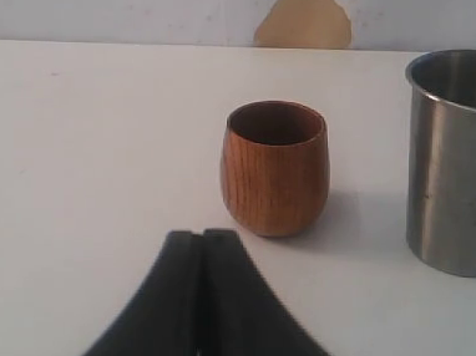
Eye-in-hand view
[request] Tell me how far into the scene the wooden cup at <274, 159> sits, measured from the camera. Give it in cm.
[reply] 37.7 cm
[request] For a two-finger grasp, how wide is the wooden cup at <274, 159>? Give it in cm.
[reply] 7.0 cm
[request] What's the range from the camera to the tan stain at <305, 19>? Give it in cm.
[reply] 71.4 cm
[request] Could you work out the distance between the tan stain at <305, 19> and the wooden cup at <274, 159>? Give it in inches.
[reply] 14.6 in
